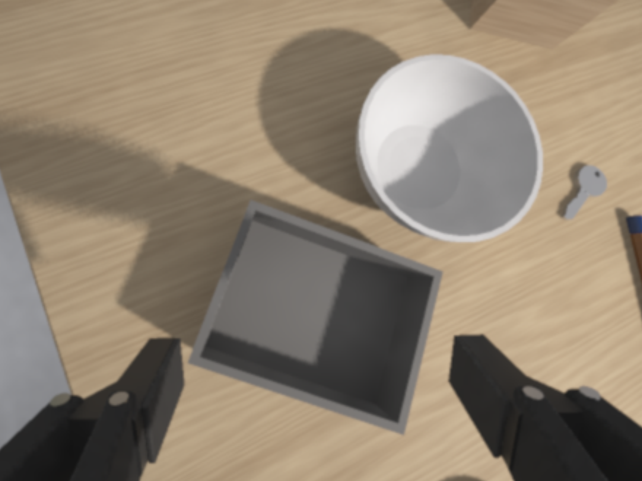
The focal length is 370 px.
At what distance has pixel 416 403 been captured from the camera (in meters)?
0.216

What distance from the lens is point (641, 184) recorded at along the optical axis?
271 millimetres

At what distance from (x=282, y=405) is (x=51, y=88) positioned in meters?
0.213

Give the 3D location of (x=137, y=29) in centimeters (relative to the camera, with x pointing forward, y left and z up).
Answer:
(20.4, 10.9, 12.6)

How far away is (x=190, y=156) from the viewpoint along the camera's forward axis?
0.664ft

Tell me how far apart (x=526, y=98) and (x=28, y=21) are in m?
0.316

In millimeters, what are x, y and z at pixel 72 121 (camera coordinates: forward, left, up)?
(190, 137, 66)

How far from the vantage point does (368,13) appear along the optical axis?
24.0cm

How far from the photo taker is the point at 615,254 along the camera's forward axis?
0.258 metres

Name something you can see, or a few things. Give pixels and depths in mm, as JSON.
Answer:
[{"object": "tray", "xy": [320, 318], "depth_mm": 206}, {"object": "bowl", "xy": [448, 149], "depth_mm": 236}, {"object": "key", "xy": [585, 188], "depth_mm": 255}]

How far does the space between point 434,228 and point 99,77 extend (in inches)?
8.14

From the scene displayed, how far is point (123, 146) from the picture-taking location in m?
0.195

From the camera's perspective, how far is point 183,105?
0.205m

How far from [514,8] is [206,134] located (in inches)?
8.27

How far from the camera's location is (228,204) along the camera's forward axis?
8.05 inches
